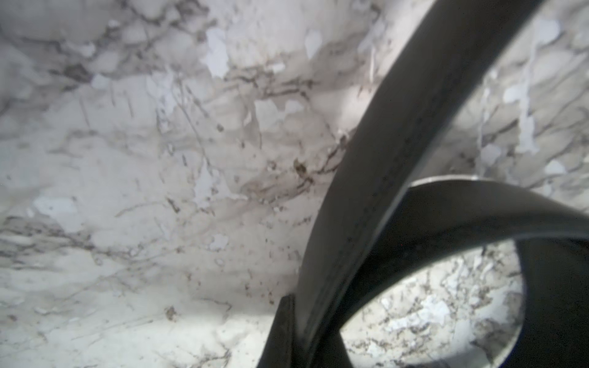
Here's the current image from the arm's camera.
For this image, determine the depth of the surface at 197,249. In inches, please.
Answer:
3.4 inches
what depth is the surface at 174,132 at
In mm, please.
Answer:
74 millimetres
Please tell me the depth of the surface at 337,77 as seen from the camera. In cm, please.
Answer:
7.0 centimetres
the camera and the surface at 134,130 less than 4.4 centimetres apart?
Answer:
No
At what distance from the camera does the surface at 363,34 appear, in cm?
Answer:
6.7 centimetres
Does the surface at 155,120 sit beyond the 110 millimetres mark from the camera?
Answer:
No
